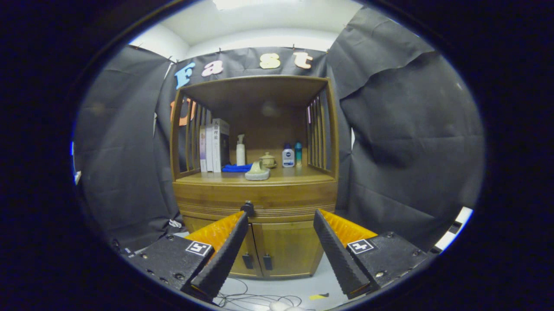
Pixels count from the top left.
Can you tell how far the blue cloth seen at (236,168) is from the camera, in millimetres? About 596 millimetres from the camera.
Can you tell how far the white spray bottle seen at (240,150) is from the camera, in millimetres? About 698 millimetres from the camera.
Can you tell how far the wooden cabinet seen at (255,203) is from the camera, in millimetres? About 395 millimetres from the camera.
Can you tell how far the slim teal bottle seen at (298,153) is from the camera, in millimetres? About 738 millimetres from the camera.
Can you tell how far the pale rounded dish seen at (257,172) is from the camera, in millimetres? About 437 millimetres from the camera.
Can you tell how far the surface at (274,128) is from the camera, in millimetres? About 750 millimetres from the camera.
